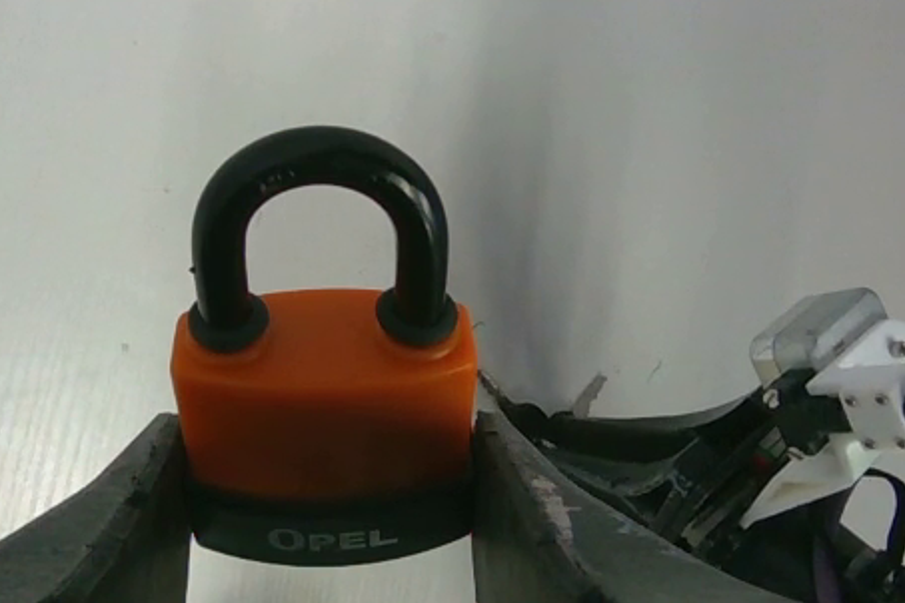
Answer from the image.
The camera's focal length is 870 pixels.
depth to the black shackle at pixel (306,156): 4.1 inches.
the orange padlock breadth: 1.7 inches.
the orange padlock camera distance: 4.8 inches.
